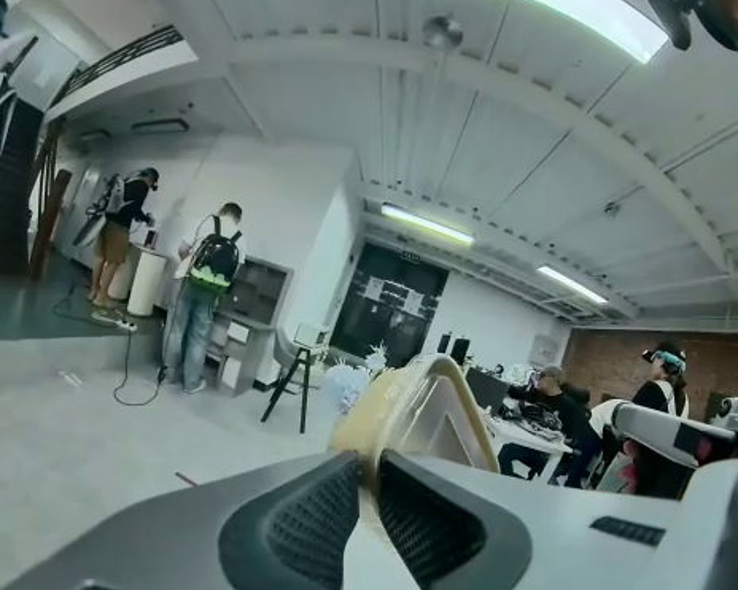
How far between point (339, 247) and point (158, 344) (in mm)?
2648

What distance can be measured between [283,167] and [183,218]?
1.520m

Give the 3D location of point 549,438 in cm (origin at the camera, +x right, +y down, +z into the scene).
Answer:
(127.3, 94.9, 126.0)

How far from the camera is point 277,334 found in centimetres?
198.4

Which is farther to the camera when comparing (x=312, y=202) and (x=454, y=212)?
(x=454, y=212)

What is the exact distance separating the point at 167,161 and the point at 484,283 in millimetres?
6068

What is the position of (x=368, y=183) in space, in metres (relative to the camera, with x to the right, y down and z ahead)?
(-0.011, -1.687, 3.568)

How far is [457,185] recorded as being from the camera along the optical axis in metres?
2.876

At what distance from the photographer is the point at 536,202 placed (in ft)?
8.203

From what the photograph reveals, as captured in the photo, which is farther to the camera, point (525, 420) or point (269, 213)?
point (269, 213)

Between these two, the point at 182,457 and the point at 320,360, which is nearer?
the point at 182,457

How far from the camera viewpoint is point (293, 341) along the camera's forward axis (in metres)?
2.937

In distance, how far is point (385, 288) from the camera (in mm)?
4827

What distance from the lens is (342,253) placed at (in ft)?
12.909

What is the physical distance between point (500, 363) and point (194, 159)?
643.1 cm

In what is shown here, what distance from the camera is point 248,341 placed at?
2.103m

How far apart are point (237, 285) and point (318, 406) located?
1702 mm

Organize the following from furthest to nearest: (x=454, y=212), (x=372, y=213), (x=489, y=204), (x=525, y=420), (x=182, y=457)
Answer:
(x=372, y=213) → (x=454, y=212) → (x=489, y=204) → (x=525, y=420) → (x=182, y=457)

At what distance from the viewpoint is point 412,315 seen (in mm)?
4732

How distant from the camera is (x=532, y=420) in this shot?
1420 millimetres

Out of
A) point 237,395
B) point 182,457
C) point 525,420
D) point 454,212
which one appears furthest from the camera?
point 454,212

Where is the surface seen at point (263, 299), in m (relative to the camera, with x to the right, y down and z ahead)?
(-1.123, 0.031, 2.458)

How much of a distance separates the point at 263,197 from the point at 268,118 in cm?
96.6
